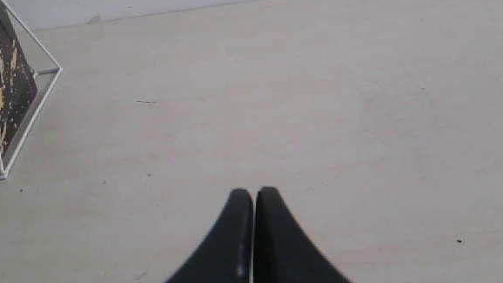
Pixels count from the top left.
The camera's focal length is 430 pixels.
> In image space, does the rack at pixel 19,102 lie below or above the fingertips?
The rack at pixel 19,102 appears above the fingertips in the frame.
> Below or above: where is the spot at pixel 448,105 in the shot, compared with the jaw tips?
In the shot, the spot at pixel 448,105 is above the jaw tips.
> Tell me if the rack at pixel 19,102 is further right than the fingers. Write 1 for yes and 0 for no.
0
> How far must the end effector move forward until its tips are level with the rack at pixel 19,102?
It's 33.3 cm.
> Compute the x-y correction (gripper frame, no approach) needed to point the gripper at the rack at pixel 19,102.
It's 24.8 cm to the left and 8.5 cm down.
